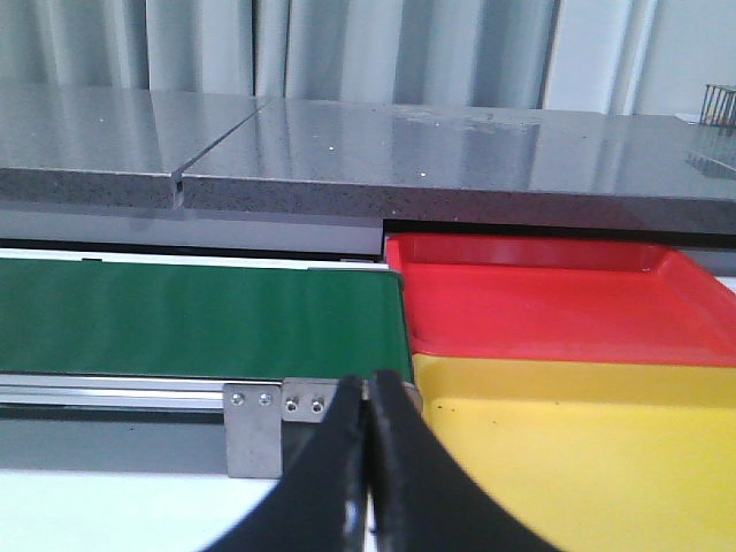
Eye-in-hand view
Judging by depth only, is the point at <229, 35> nearer to the viewer than the point at <87, 201>? (Y/N) N
Give an estimate of the distance between the point at <646, 121> and the point at <184, 219>. Measure in cm. Number only. 87.4
Is the point at <357, 30> nearer the camera than the point at <184, 219>, or is it the reverse? point at <184, 219>
How far back from the lens is the point at <205, 507> in cm? Number only. 32.7
